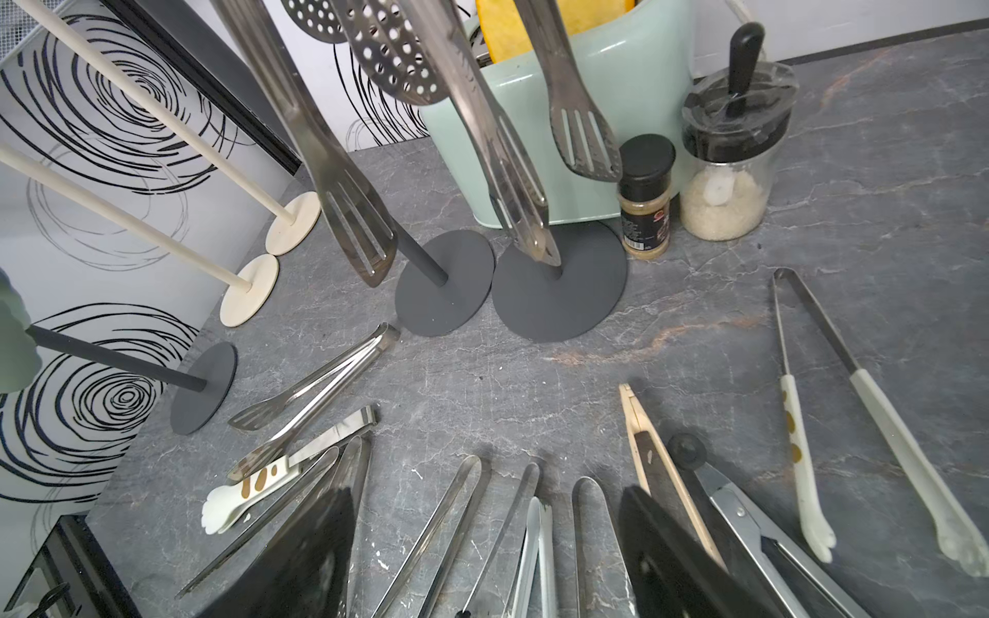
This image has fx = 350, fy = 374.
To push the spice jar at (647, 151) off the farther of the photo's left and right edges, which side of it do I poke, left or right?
Right.

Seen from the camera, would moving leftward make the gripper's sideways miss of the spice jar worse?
Yes.

